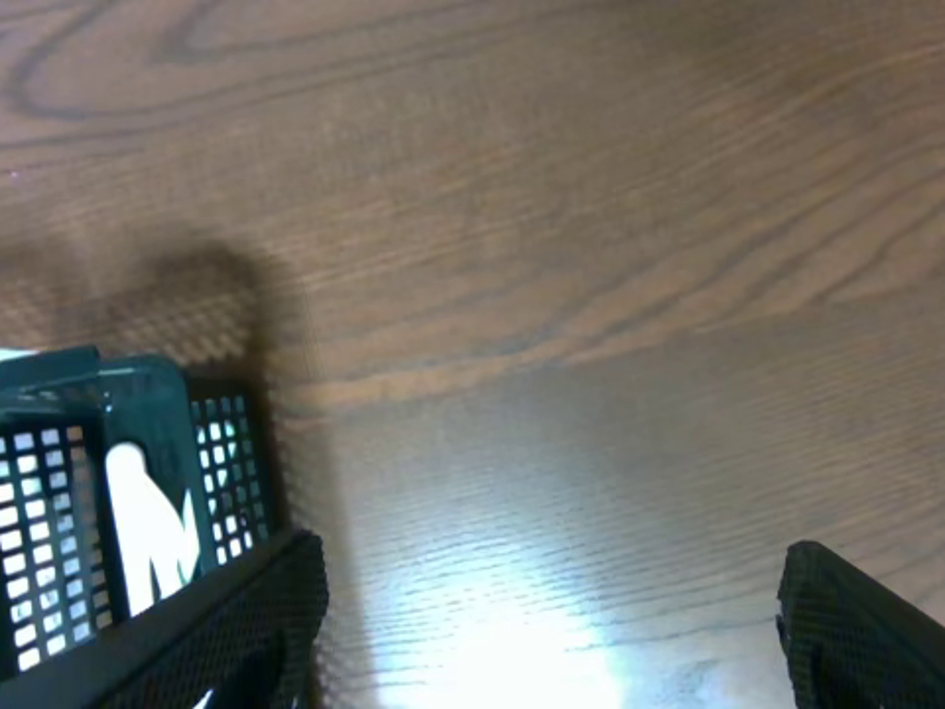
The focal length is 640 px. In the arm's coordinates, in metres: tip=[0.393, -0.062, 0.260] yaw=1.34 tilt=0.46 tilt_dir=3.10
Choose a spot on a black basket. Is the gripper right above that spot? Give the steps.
Black basket: pixel (201, 434)
Going straight down, the gripper lands at: (595, 425)
Offset right in the picture: about -0.193 m
Offset up in the picture: about -0.001 m
Picture right, in the arm's axes = (cos(yaw), sin(yaw)) = (cos(1.34), sin(1.34)) = (0.229, 0.973)
Picture up, in the arm's axes = (-sin(yaw), cos(yaw)) = (-0.973, 0.229)
Move = offset right * picture right + offset up * picture up = -0.193 * (0.229, 0.973) + (-0.001) * (-0.973, 0.229) = (-0.043, -0.188) m
Target = tip + move = (0.393, -0.062) + (-0.043, -0.188) = (0.350, -0.250) m
Distance to move = sqrt((-0.043)^2 + (-0.188)^2) = 0.193 m
Lined up (within 0.02 m)? 0.193 >= 0.02, so no
